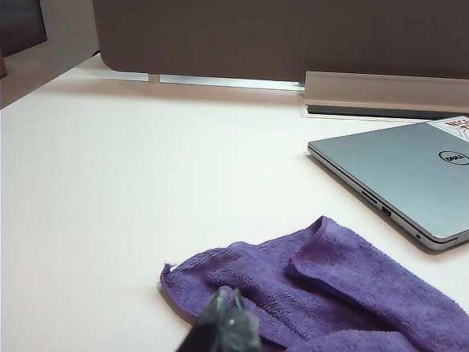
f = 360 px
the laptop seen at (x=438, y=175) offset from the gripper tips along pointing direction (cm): 31.9
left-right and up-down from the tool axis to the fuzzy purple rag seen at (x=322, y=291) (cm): 5.5 to the right, 15.5 down
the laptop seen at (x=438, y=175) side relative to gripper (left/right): right
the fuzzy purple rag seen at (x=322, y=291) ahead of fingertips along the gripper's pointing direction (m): 0.142
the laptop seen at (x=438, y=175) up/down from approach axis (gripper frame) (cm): 15.4 down
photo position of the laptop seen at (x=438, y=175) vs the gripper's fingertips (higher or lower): higher
